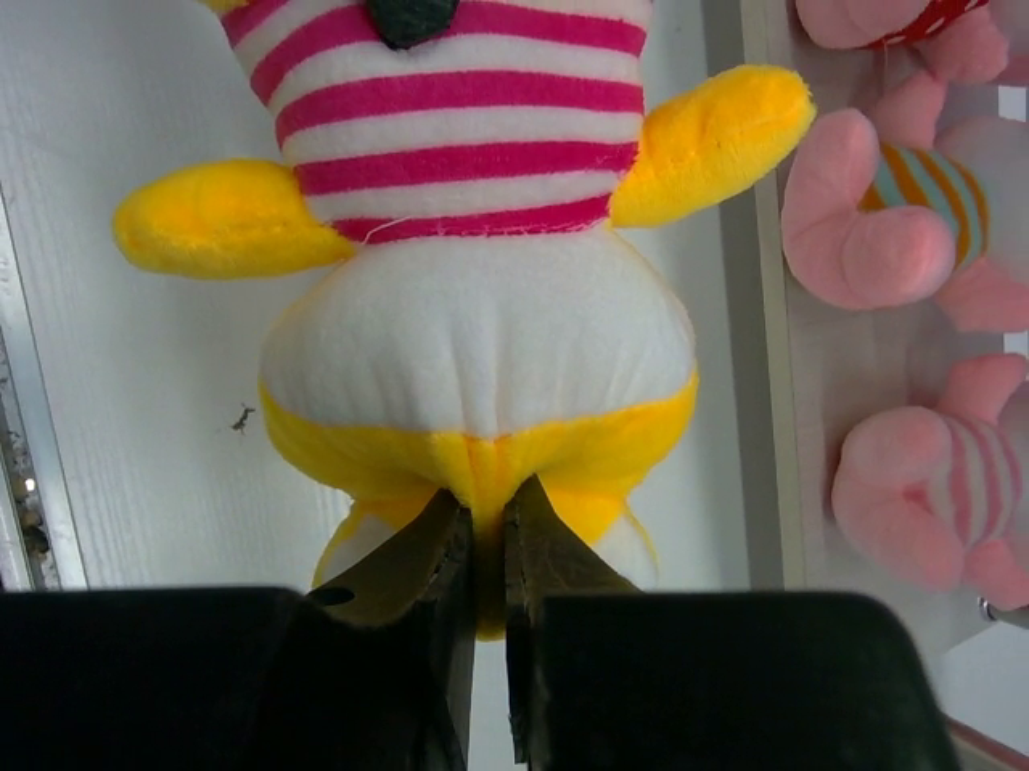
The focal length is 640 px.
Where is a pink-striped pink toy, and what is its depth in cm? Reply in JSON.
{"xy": [930, 501], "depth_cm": 30.1}
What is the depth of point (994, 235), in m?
0.29
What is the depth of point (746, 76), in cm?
12.5
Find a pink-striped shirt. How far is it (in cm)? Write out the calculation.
Position in the image: (494, 129)
Endpoints: (275, 122), (640, 122)
Size in pixels = 640 - 275 = 365 px
Physical size: about 7.0 cm
Depth = focal length * physical size / size in pixels = 640 * 7.0 / 365 = 12.3 cm
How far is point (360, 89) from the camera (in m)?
0.11
